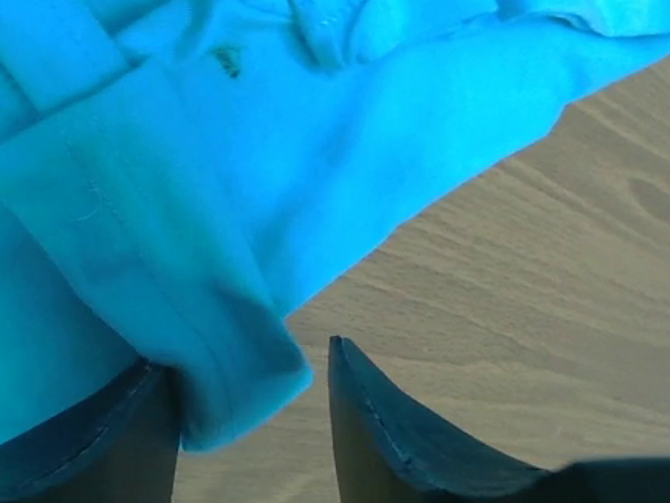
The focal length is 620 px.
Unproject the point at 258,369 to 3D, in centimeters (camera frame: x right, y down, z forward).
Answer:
(-1.8, 2.7, 14.1)

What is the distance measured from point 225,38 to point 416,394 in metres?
0.14

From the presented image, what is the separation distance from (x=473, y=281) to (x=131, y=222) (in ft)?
0.42

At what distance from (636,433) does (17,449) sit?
1.035ft

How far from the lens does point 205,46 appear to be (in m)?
0.12

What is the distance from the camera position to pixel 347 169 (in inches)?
6.15

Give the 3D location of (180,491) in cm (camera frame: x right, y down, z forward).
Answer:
(-4.5, 7.0, 17.4)

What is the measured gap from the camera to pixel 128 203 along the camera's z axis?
111mm

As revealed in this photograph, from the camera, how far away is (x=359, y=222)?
0.536ft

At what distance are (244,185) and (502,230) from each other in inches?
3.94

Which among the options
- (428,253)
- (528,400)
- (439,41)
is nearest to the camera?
(439,41)

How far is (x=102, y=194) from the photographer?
0.356 ft

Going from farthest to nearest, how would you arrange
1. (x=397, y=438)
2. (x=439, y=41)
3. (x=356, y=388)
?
(x=439, y=41) → (x=356, y=388) → (x=397, y=438)

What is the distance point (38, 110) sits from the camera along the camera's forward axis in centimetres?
10.0

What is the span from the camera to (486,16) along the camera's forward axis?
5.66 inches

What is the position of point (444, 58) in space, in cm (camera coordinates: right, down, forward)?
(2.7, -4.8, 15.9)

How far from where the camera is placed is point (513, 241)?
214 millimetres

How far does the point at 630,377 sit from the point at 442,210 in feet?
0.53

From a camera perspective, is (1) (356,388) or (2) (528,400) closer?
(1) (356,388)

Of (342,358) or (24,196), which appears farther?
(342,358)

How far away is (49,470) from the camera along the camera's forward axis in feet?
0.23

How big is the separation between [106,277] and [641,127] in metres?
0.20

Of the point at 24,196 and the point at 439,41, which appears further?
the point at 439,41
